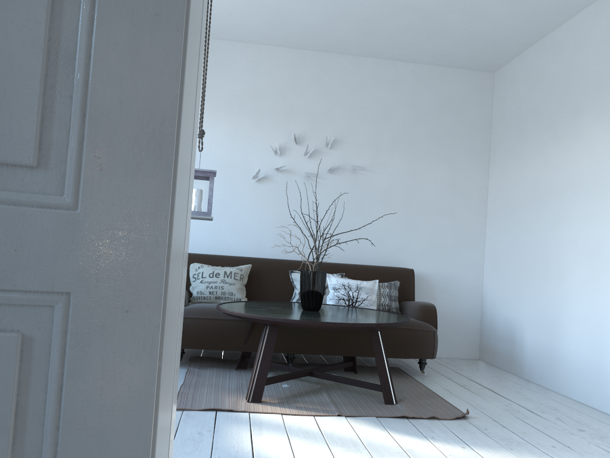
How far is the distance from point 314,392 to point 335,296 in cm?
111

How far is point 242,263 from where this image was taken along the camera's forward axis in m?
4.58

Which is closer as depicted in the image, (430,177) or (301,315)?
(301,315)

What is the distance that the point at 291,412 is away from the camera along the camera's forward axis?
2.89 metres

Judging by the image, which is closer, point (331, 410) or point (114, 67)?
point (114, 67)

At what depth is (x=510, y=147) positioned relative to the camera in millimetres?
4795

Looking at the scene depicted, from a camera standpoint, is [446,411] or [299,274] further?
[299,274]

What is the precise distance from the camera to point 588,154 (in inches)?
146

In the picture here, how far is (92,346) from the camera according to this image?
0.74 meters

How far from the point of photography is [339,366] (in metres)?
3.84

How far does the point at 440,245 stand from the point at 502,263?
59 cm

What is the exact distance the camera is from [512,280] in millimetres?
4595

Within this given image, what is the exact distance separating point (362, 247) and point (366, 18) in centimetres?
199

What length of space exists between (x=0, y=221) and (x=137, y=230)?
0.17m

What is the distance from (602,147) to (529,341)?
1.62m

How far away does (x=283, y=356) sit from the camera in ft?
14.9

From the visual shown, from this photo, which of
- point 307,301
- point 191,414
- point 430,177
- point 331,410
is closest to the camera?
point 191,414

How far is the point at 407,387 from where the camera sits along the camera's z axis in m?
3.66

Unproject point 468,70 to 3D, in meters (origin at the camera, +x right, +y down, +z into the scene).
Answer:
(1.60, -1.64, 5.17)

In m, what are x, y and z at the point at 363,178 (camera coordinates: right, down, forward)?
(0.55, -0.57, 5.00)

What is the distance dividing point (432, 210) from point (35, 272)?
15.3 feet

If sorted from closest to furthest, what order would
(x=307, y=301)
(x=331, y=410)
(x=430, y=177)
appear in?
(x=331, y=410)
(x=307, y=301)
(x=430, y=177)

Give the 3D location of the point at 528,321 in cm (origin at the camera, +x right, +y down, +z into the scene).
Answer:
(182, 67, 430)
